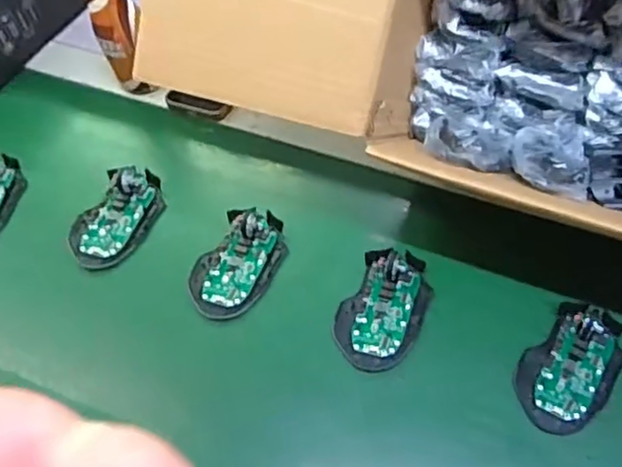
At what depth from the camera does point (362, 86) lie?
488mm

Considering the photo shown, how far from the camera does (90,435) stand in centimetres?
19.5

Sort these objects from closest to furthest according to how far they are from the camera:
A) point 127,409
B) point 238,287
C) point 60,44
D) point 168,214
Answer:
point 127,409 → point 238,287 → point 168,214 → point 60,44

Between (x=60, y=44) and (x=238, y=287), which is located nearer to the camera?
(x=238, y=287)

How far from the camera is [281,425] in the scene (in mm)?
520

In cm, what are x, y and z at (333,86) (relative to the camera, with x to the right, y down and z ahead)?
(1.9, -11.1, 49.5)

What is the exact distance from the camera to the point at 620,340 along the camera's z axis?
1.689 ft

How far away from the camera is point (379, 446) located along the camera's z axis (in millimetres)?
505

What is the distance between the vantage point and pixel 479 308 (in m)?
0.560

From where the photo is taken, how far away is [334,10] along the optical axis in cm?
48.4

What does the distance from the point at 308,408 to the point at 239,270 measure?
151 millimetres

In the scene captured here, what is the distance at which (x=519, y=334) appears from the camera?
54.1 cm

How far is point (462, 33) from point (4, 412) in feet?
1.523

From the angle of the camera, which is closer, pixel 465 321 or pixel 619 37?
pixel 619 37

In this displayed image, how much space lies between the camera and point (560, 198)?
478 mm

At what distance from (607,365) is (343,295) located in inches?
9.33

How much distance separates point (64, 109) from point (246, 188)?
248 mm

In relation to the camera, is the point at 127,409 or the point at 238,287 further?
the point at 238,287

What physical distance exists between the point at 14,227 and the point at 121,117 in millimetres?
165

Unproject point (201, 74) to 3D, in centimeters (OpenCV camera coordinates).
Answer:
(-8.0, -11.9, 50.7)

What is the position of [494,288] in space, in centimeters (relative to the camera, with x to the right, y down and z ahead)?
(16.8, 5.1, 56.9)

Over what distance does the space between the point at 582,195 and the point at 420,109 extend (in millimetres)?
167

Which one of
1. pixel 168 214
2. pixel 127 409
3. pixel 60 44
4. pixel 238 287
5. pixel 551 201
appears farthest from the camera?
pixel 60 44
